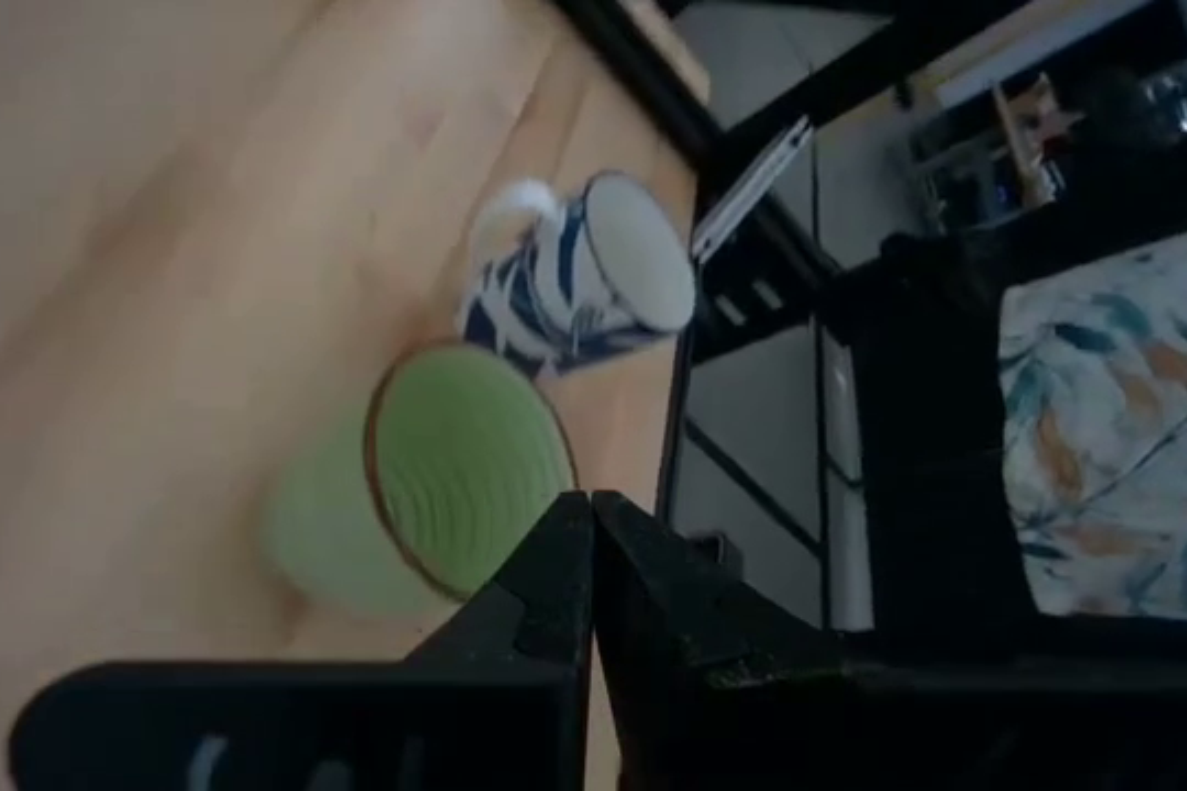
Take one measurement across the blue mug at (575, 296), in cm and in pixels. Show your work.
Actual size ≈ 8.5 cm
Edge pixels: (565, 200), (583, 366)
Apparent size = √((583 − 565)² + (366 − 200)²) = 167 px
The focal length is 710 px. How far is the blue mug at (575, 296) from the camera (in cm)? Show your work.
Distance = focal length × actual size ÷ apparent size = 710 × 8.5 ÷ 167 = 36.1 cm
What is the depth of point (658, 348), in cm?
54.5
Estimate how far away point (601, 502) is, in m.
0.099
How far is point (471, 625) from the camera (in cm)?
6.4
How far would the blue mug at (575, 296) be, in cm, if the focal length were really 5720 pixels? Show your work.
Distance = focal length × actual size ÷ apparent size = 5720 × 8.5 ÷ 167 = 291.1 cm
